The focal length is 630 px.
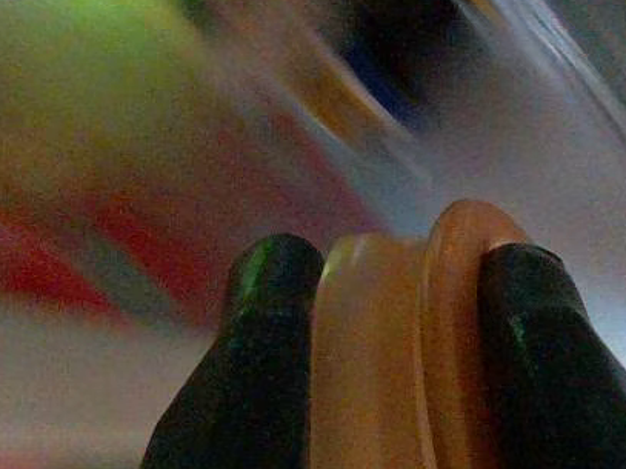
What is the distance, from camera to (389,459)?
0.226 feet

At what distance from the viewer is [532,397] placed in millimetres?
63

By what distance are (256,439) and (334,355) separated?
0.85 inches

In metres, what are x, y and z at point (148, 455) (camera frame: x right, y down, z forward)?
(-0.017, 0.023, 0.064)

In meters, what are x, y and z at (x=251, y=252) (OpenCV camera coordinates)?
(-0.010, 0.003, 0.099)

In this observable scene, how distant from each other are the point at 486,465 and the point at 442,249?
3.4 cm

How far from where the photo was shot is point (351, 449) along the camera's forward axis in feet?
0.233

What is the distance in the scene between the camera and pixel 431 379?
74 millimetres

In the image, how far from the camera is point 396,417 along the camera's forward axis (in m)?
0.072

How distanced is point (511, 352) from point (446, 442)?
0.012 m

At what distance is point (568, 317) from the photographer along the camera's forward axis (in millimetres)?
71

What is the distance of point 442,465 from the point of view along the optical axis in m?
0.067

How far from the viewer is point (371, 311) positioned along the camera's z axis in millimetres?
84

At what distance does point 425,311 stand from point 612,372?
24 millimetres

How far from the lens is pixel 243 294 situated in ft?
0.273

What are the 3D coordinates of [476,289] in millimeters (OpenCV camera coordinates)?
(23, 8, 86)

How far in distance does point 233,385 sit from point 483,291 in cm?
3.7
